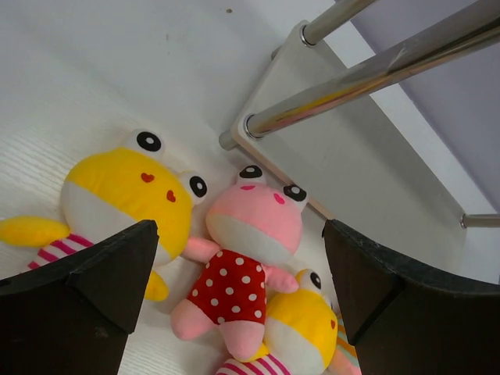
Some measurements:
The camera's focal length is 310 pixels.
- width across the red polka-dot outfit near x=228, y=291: 7.5 centimeters
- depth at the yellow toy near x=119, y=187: 24.9 centimeters
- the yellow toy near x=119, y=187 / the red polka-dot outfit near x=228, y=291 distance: 14.7 centimeters
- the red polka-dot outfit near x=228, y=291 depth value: 31.0 centimeters
